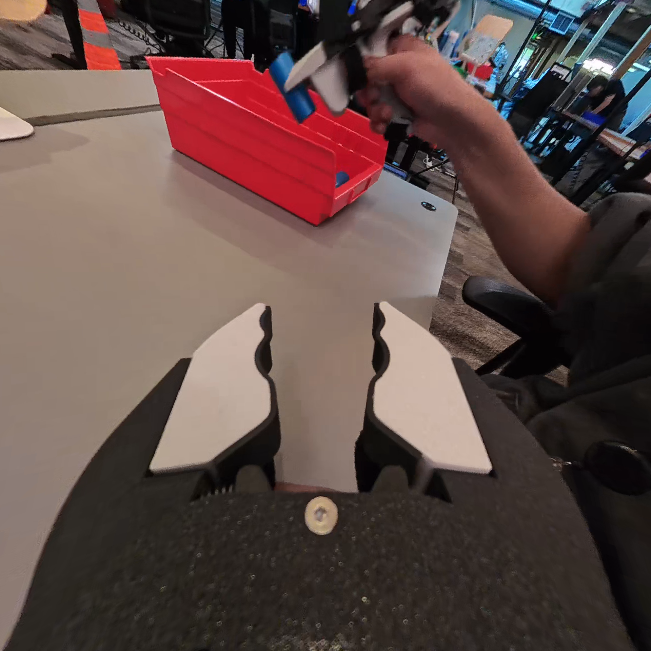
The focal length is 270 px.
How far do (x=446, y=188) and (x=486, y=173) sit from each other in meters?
2.946

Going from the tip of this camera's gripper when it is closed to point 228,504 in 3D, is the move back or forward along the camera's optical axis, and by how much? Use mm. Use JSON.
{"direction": "back", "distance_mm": 93}

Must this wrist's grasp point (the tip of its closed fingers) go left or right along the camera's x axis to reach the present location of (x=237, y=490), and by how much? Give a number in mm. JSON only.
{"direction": "left", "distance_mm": 17}

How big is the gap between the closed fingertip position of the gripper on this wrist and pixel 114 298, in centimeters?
20.5

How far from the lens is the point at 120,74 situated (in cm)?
55.2

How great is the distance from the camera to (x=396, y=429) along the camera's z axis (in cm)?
6.8

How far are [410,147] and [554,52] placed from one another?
15.067 ft

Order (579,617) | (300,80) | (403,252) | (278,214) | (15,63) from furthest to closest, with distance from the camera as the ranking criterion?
1. (15,63)
2. (403,252)
3. (278,214)
4. (300,80)
5. (579,617)

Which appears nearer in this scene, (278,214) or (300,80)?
(300,80)

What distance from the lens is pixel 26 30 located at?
2322 millimetres

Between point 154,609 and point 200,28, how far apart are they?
338.1 cm

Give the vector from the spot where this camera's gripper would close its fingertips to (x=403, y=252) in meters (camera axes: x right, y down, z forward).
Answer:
(0.121, -0.103, 0.277)

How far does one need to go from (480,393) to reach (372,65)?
1.178 ft

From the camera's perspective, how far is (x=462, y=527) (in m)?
0.047

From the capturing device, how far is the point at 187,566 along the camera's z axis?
0.043 m

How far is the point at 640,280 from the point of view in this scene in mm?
247

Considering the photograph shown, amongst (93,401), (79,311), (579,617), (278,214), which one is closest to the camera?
(579,617)

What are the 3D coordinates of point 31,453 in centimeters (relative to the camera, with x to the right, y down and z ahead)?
(-17.2, 7.5, 16.0)

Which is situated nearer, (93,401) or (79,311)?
(93,401)

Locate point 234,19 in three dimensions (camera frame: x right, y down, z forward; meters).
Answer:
(-0.918, -3.087, 2.755)

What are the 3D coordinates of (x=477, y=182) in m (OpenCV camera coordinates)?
(0.181, -0.171, 0.325)

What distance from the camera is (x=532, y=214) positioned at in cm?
31.2

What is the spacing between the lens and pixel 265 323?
11.4 centimetres

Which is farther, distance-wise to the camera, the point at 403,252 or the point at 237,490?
the point at 403,252

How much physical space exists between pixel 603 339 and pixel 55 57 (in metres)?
3.632

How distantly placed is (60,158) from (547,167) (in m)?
5.724

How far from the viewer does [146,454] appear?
6.3cm
